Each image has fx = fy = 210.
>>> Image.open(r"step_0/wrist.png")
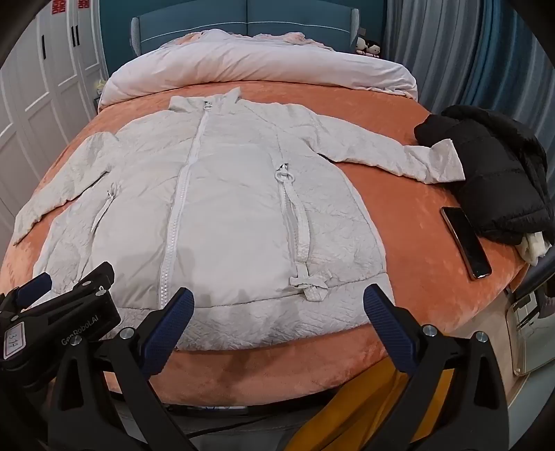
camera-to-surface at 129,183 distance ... 0.309 m
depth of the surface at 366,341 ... 0.210 m
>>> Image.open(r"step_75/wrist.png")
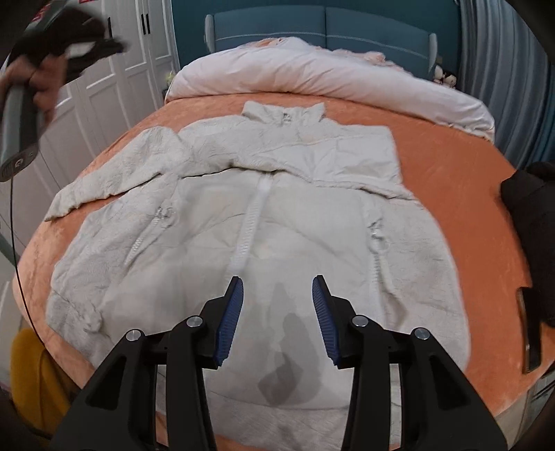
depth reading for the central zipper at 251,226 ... 0.246 m
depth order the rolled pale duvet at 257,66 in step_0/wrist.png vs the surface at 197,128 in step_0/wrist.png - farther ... the rolled pale duvet at 257,66 in step_0/wrist.png
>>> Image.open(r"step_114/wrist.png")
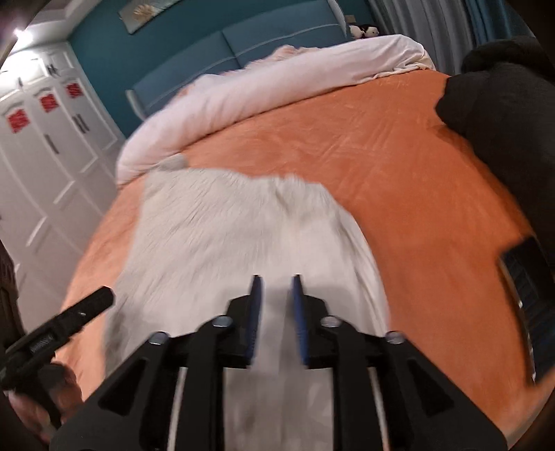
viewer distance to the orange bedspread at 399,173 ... 0.279 m
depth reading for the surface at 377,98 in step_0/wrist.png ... 0.759 m
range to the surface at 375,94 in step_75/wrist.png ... 0.657 m
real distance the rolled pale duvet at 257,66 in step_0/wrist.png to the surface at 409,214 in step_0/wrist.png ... 0.849 m
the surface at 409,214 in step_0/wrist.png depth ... 0.339 m
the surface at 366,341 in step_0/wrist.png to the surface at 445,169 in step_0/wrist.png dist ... 0.421 m
